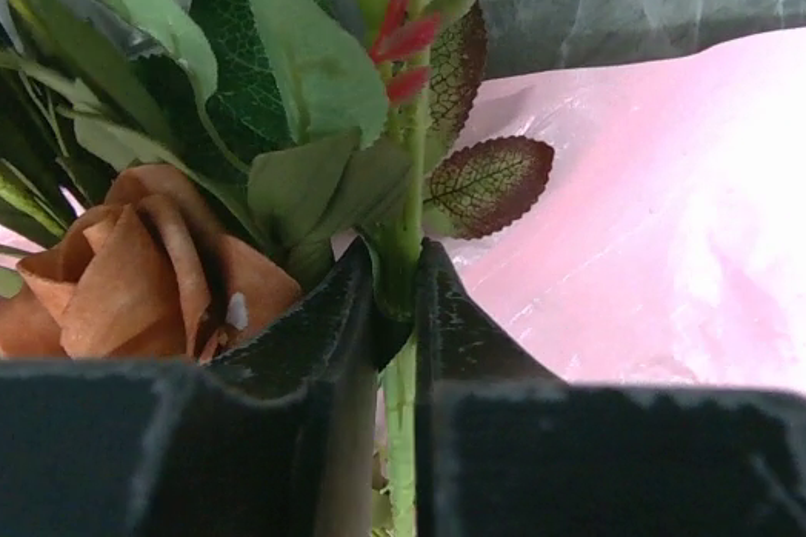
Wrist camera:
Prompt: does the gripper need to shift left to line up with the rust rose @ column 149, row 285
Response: Yes.

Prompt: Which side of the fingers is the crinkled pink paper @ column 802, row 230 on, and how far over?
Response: Right 11.6 cm.

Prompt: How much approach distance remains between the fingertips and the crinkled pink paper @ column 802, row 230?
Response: About 3.2 cm.

